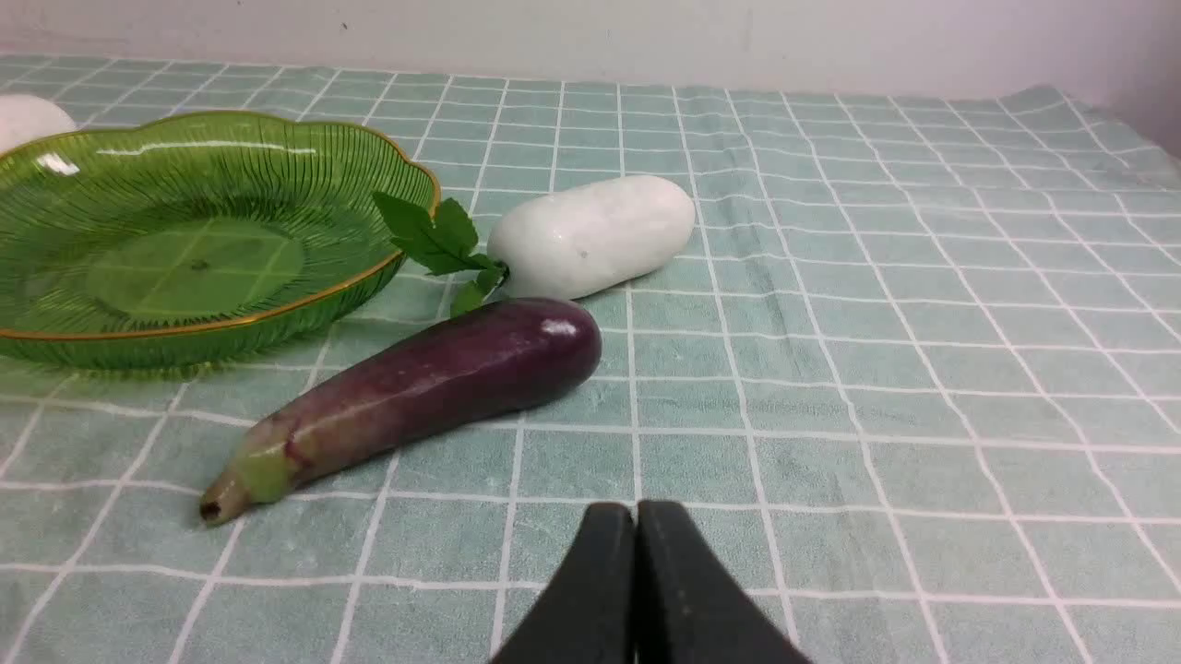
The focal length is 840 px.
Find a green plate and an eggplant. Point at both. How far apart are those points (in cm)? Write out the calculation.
Green plate: pixel (195, 236), depth ~ 46.8 cm
Eggplant: pixel (506, 356), depth ~ 33.4 cm
Difference in the image plane ~ 20.0 cm
Depth difference = 46.8 - 33.4 = 13.4 cm
Distance = sqrt(difference in the image plane**2 + depth difference**2) = sqrt(20.0**2 + 13.4**2) = 24.1 cm
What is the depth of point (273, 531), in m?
0.298
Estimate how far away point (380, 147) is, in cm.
49.9
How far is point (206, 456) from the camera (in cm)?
32.7
